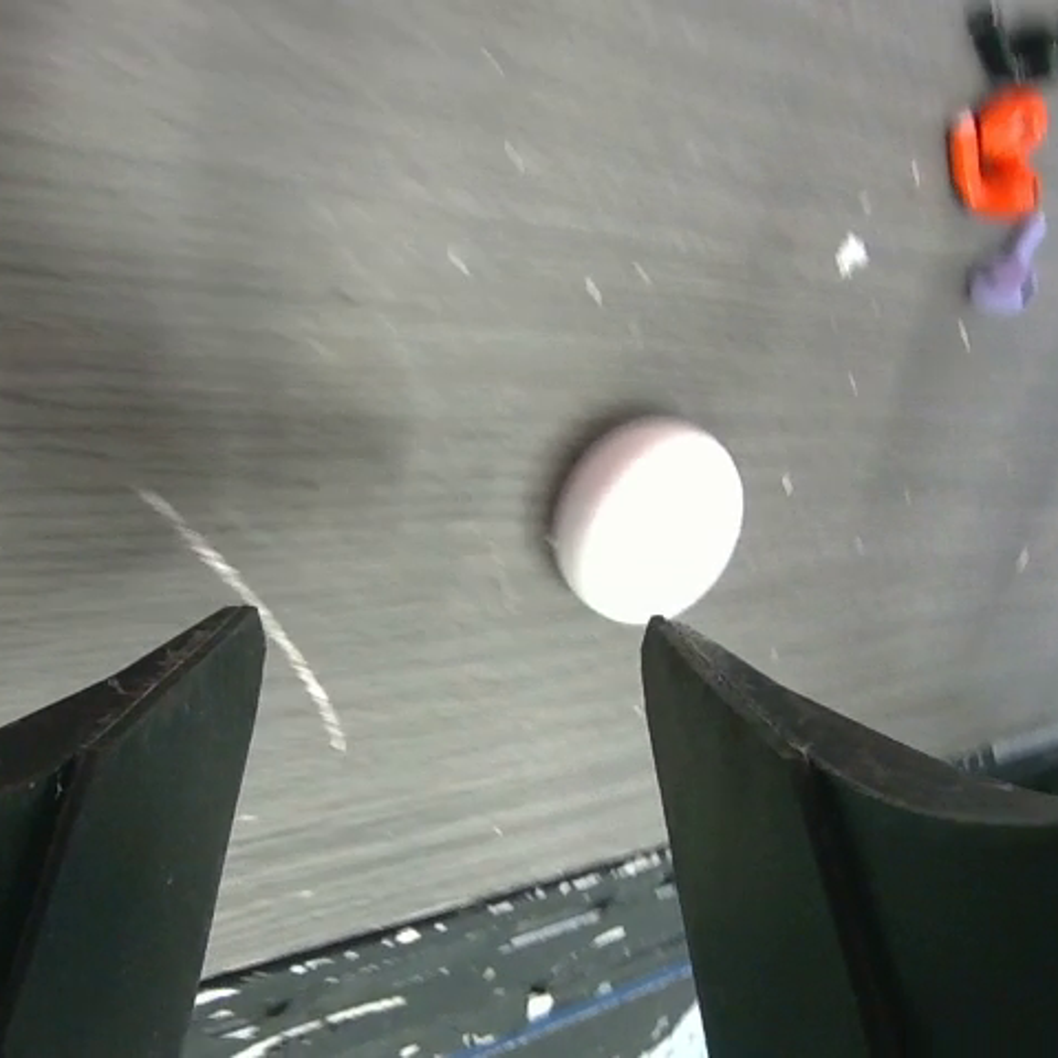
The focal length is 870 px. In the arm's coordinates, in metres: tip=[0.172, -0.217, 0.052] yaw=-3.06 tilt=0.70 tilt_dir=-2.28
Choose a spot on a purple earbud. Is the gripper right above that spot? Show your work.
Purple earbud: at (1001, 281)
Spot straight below the gripper: (350, 546)
Error right in the image ≈ 0.195 m
Error up in the image ≈ 0.045 m
Image right, in the arm's axes = (cos(yaw), sin(yaw)) = (cos(-3.06), sin(-3.06)) = (-0.997, -0.082)
Image up, in the arm's axes = (-sin(yaw), cos(yaw)) = (0.082, -0.997)
Move = error right · image right + error up · image up = 0.195 · (-0.997, -0.082) + 0.045 · (0.082, -0.997) = (-0.191, -0.061) m
Target = tip + move = (0.172, -0.217) + (-0.191, -0.061) = (-0.019, -0.278) m
Distance to move = √((-0.191)² + (-0.061)²) = 0.201 m
Lined up (within 0.02 m)? 0.201 ≥ 0.02, so no
